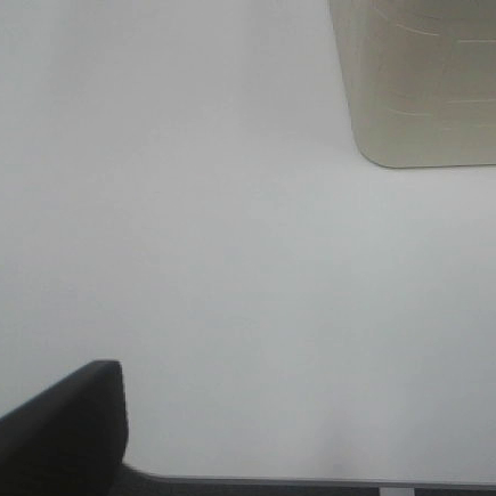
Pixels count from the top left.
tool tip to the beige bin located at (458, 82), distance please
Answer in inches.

~11.9 inches

